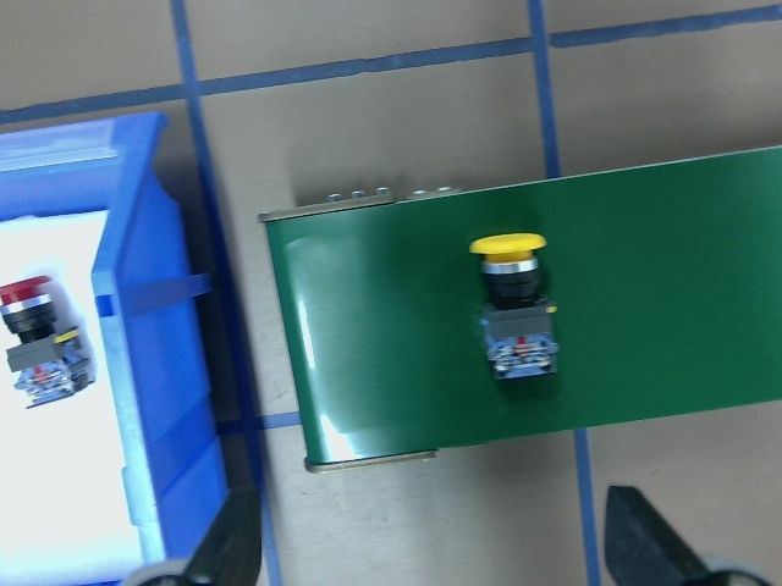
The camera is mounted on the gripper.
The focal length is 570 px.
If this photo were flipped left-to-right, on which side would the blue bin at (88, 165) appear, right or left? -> right
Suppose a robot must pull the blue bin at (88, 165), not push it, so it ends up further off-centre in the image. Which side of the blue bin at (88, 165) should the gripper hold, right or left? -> left
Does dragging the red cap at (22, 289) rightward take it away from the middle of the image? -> no
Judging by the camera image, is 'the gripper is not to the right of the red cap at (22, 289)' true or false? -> false
